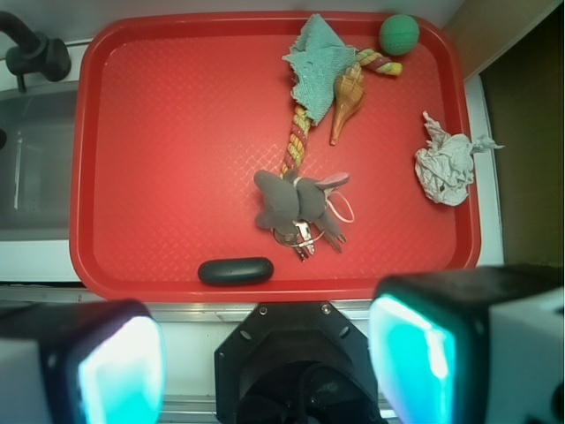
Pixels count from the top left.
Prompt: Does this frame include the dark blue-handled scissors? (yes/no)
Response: No.

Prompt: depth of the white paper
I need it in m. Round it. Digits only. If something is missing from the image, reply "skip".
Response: 0.28

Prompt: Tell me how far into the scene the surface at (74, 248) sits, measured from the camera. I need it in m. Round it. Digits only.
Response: 0.28

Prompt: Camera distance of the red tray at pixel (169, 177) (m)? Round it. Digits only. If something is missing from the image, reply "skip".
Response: 0.30

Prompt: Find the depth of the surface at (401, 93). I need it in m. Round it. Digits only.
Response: 0.31

